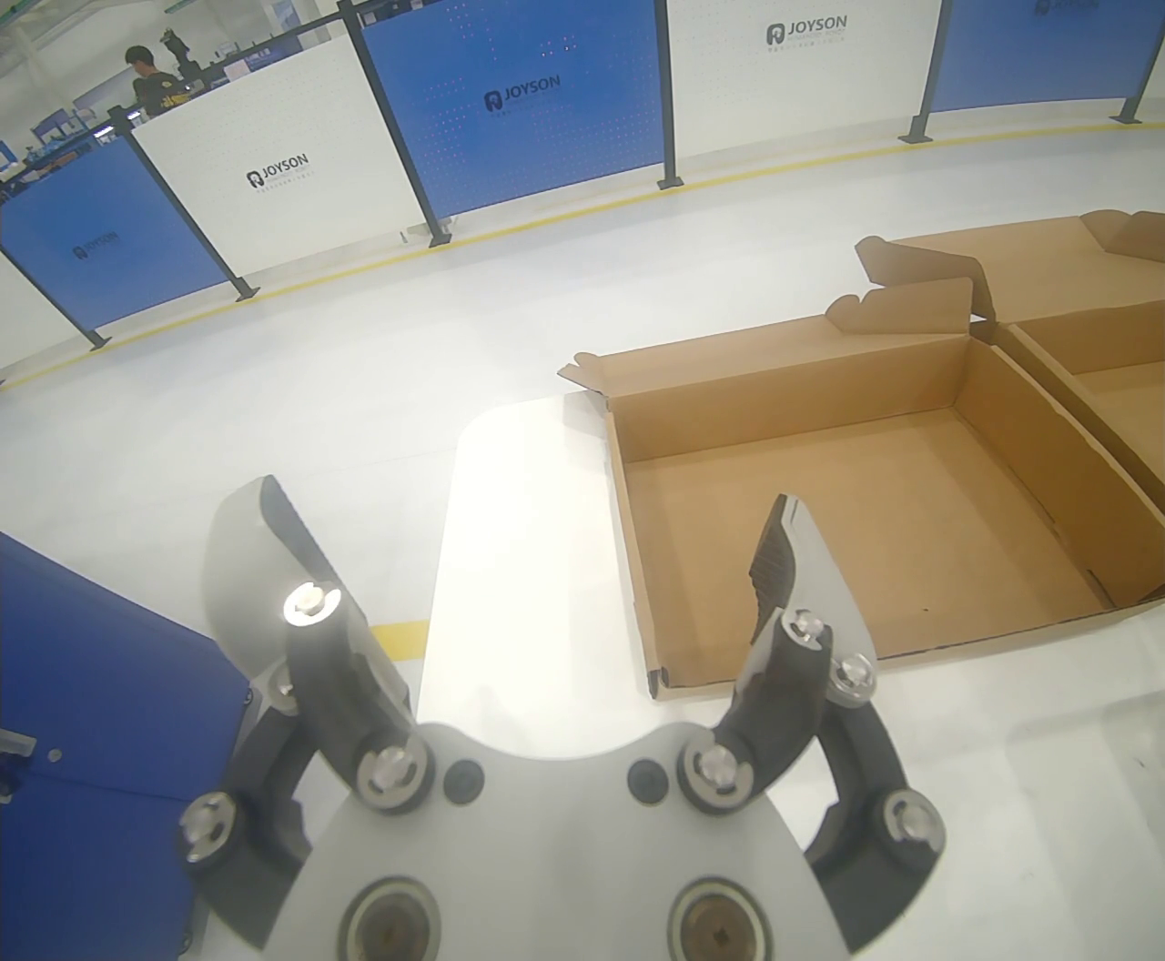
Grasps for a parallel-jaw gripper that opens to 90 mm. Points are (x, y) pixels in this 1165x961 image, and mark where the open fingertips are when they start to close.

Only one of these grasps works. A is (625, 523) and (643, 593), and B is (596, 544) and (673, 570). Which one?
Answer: B

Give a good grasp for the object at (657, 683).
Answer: [[609, 548], [650, 532]]

